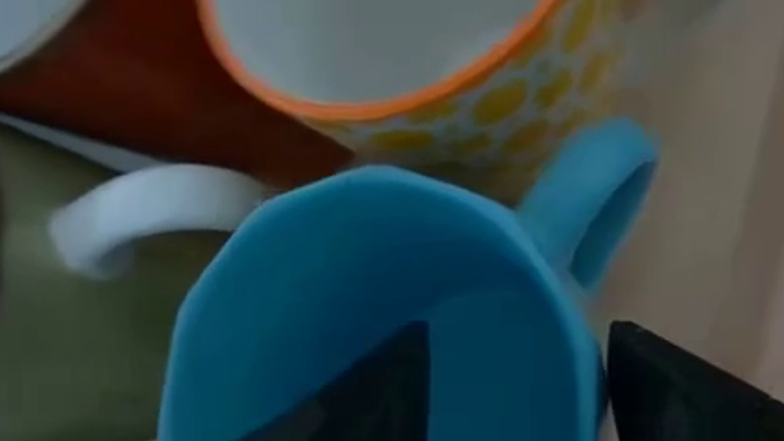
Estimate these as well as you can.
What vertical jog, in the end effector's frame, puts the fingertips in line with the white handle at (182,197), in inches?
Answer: up 0.9 inches
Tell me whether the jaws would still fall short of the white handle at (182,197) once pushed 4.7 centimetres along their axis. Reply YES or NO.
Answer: NO
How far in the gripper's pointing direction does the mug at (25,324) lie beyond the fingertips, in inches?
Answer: 0.4 inches
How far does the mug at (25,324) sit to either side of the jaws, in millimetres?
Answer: left 101 millimetres
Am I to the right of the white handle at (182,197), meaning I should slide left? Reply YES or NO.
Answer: YES
